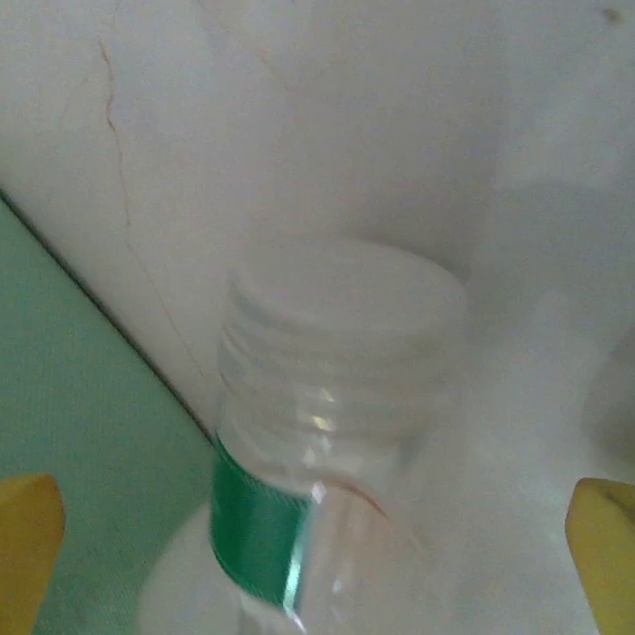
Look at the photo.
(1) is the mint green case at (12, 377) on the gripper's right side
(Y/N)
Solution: N
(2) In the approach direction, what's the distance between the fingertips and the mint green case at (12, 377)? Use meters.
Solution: About 0.057 m
